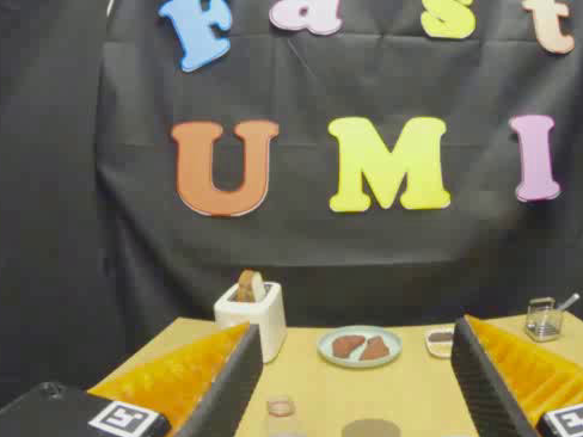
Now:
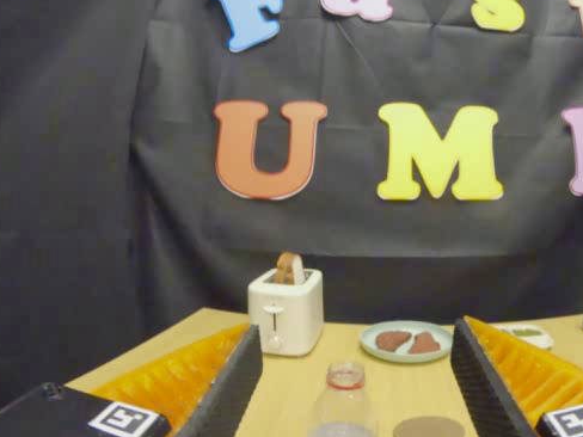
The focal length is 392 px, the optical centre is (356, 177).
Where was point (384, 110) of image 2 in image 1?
[333, 125]
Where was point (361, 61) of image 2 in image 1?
[310, 76]
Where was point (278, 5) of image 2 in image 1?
[228, 21]
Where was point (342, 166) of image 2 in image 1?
[295, 182]
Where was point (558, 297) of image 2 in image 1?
[505, 300]
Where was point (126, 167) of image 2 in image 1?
[94, 190]
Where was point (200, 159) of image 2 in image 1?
[162, 180]
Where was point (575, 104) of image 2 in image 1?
[524, 111]
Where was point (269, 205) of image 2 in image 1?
[229, 222]
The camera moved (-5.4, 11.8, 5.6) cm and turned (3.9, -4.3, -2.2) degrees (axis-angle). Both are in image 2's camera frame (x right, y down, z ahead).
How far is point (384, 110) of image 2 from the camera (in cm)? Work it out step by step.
Match in image 1: (333, 125)
Lens distortion: too large to triangulate
Depth ≈ 105.1 cm
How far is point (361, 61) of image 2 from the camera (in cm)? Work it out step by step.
Match in image 1: (310, 76)
Lens distortion: too large to triangulate
Depth ≈ 107.8 cm
